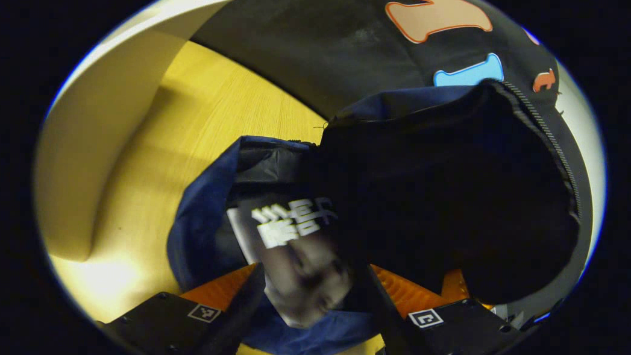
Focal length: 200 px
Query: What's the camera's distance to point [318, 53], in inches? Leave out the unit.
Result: 12.8
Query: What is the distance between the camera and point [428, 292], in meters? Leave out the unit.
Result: 0.081
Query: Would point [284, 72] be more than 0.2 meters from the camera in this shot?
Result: Yes.
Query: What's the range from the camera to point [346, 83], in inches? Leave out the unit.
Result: 15.9
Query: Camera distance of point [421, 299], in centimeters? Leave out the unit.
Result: 7.5
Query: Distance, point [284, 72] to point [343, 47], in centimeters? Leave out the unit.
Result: 14.7
